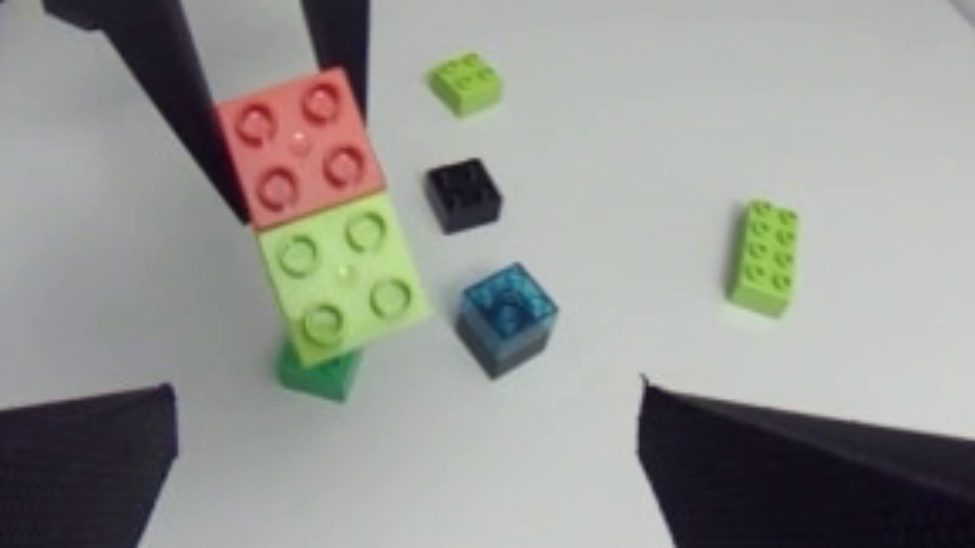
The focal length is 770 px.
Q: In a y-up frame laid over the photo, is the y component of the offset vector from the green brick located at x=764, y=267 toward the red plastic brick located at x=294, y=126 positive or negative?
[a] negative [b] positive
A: b
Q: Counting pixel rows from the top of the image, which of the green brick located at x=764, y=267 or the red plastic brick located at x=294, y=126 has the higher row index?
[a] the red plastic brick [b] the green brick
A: b
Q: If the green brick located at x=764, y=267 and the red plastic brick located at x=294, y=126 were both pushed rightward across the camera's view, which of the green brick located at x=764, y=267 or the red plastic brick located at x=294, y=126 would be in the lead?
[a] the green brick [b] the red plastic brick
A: a
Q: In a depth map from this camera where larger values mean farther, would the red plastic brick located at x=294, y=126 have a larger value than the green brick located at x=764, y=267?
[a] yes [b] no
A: b
